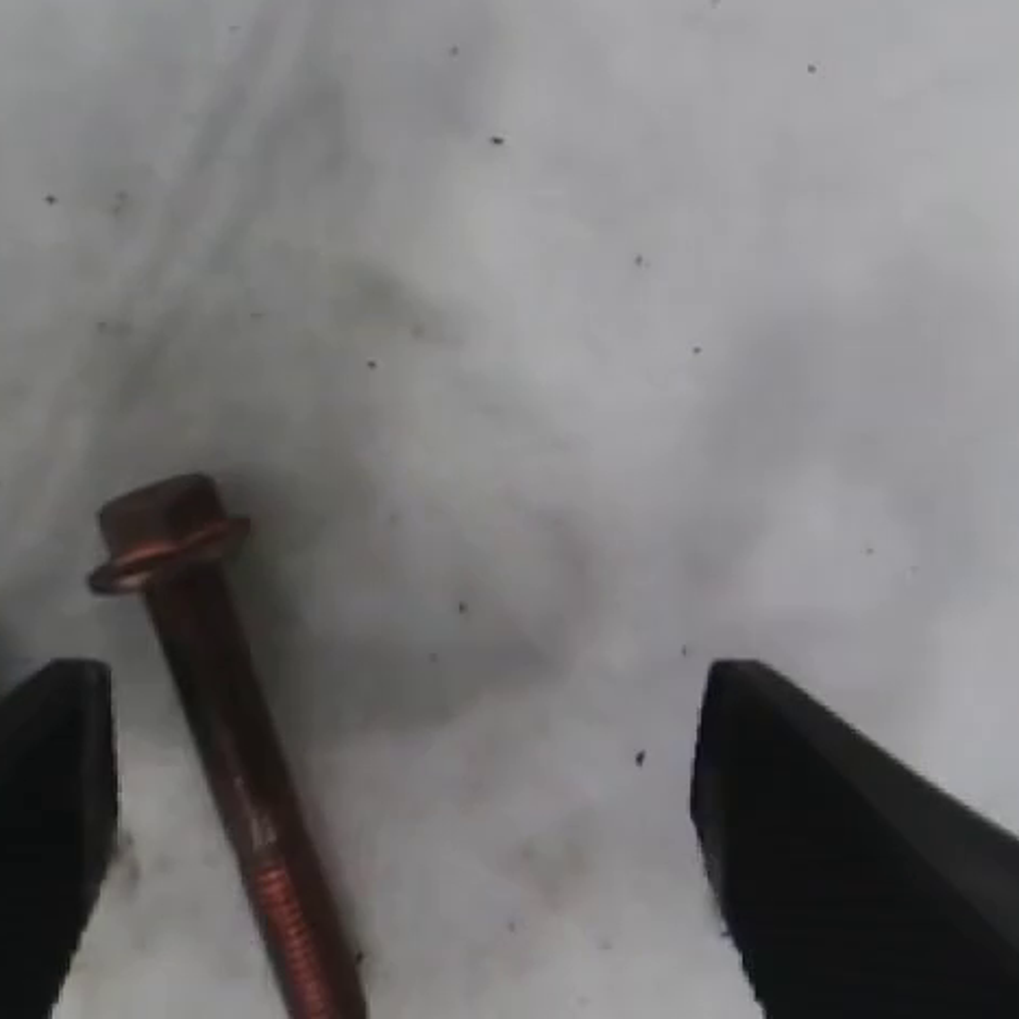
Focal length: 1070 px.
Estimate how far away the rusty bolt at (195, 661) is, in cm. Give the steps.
Physical span ≈ 6.3 cm
Edge pixels: (152, 486), (268, 960)
Span in the image = sqrt((268 - 152)^2 + (960 - 486)^2) = 488 px
Distance from the camera = focal length * physical span / span in the image = 1070 * 6.3 / 488 = 13.8 cm
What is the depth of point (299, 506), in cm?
14.3
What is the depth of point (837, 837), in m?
0.088
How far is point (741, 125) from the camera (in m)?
0.150
